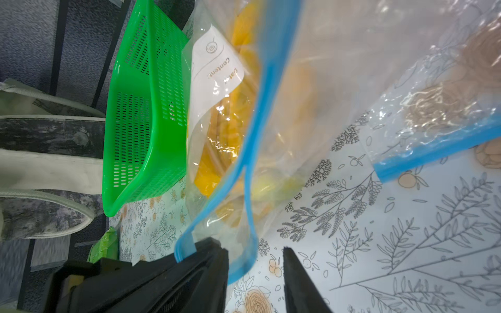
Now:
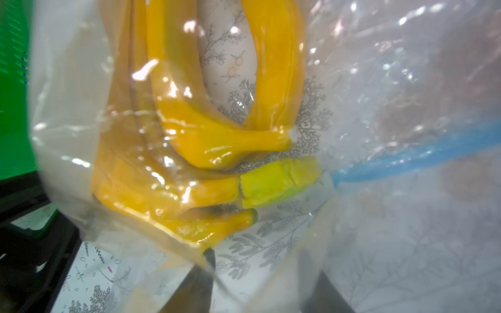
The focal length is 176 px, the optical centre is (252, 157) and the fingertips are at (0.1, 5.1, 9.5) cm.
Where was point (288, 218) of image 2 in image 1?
[336, 193]
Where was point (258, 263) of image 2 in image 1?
[313, 229]
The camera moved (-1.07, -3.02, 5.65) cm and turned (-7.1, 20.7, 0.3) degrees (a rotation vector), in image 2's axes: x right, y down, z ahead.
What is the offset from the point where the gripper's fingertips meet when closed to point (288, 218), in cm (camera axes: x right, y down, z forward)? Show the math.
Same point in image 1: (336, 193)
Lens distortion: small
With the camera's turn undone = (336, 193) rotated by (7.1, -20.7, -0.3) degrees = (266, 168)
Disparity in y = 168 − 218 = -50 px
Pixels from centre = 168 − 157 = 11 px
Depth = (focal length × move down − pixels from centre × move ahead) ÷ disparity = (176 × (-3.02) − 11 × 5.65) ÷ (-50) = (-531.52 − 62.15) ÷ (-50) = -593.67 ÷ (-50) = 11.9 cm
Right of the camera ≈ 2.5 cm
Down from the camera ≈ 3.8 cm
From the fingertips = (right, down, depth) − fingertips = (2.5, 3.8, 11.9) − (0.1, 5.1, 9.5) = (2.4, -1.3, 2.4) cm
Would the fingertips close on that exact spot? no
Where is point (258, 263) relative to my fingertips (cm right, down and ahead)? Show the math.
Same point in image 1: (313, 229)
Lens distortion: small
With the camera's turn undone = (313, 229) rotated by (7.1, -20.7, -0.3) degrees = (246, 201)
Disparity in y = 201 − 263 = -62 px
Pixels from centre = 201 − 157 = 44 px
Depth = (focal length × move down − pixels from centre × move ahead) ÷ disparity = (176 × (-3.02) − 44 × 5.65) ÷ (-62) = (-531.52 − 248.6) ÷ (-62) = -780.12 ÷ (-62) = 12.6 cm
Right of the camera ≈ 0.5 cm
Down from the camera ≈ 7.1 cm
From the fingertips = (right, down, depth) − fingertips = (0.5, 7.1, 12.6) − (0.1, 5.1, 9.5) = (0.4, 2.0, 3.1) cm
Would the fingertips close on that exact spot? no
